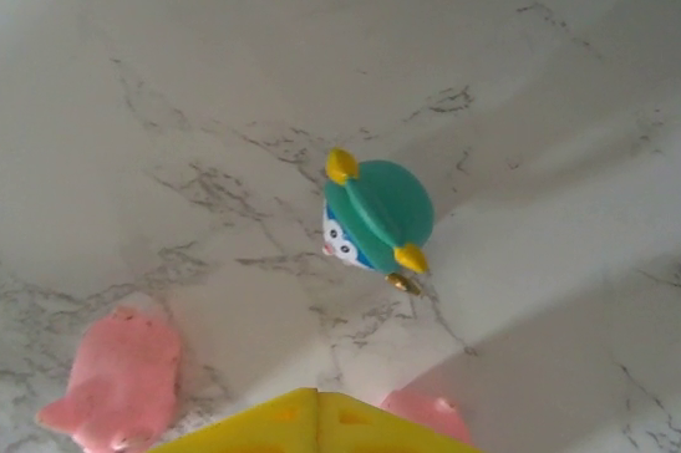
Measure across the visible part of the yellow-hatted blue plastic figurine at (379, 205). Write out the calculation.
Physical size ≈ 2.6 cm
Endpoints: (364, 266), (390, 162)
Apparent size = sqrt((390 - 364)^2 + (266 - 162)^2) = 107 px
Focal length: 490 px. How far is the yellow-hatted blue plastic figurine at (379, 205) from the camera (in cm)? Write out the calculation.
Depth = focal length * physical size / apparent size = 490 * 2.6 / 107 = 11.9 cm
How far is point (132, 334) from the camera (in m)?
0.143
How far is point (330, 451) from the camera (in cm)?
6.8
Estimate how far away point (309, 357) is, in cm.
15.6
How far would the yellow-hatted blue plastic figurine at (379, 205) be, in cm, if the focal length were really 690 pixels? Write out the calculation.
Depth = focal length * physical size / apparent size = 690 * 2.6 / 107 = 16.8 cm
